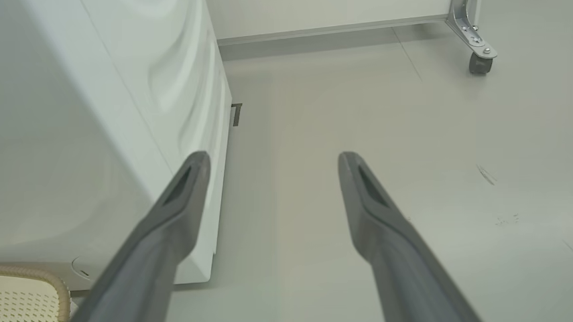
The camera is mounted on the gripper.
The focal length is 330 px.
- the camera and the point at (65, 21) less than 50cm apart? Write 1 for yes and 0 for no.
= 1
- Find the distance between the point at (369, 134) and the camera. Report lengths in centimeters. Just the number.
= 71.4
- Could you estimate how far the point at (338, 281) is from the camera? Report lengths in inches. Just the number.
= 19.7
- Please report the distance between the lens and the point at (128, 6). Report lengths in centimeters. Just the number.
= 31.0
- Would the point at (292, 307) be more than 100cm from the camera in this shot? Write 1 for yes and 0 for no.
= 0
